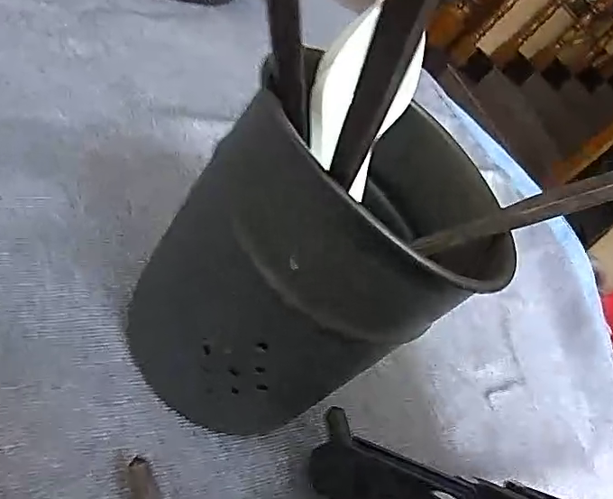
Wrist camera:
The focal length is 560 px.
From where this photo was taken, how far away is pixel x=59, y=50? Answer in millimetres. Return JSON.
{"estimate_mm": 271}
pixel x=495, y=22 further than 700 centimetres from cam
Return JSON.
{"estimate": false}
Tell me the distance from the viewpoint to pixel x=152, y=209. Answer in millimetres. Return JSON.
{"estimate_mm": 230}
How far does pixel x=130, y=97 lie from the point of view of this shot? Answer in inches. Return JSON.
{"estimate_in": 10.8}
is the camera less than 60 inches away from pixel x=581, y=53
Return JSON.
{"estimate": false}
